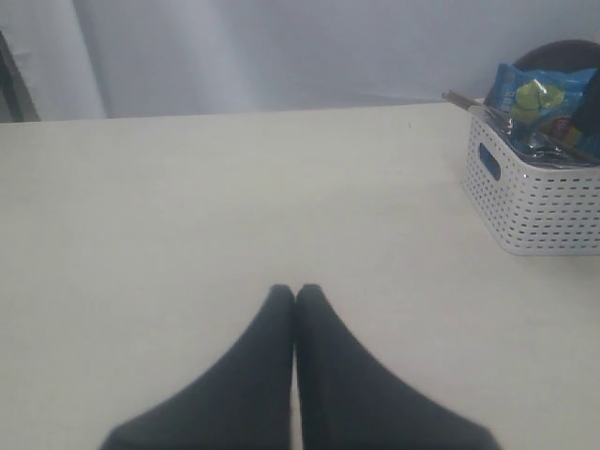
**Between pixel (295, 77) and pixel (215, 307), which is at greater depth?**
pixel (295, 77)

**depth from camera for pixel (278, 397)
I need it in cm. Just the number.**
6.8

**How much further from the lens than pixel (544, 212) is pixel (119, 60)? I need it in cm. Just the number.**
27.5

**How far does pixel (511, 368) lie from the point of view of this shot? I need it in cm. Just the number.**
31.1

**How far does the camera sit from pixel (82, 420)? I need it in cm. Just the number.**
28.4

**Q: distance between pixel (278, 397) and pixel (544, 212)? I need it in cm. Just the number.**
36.7

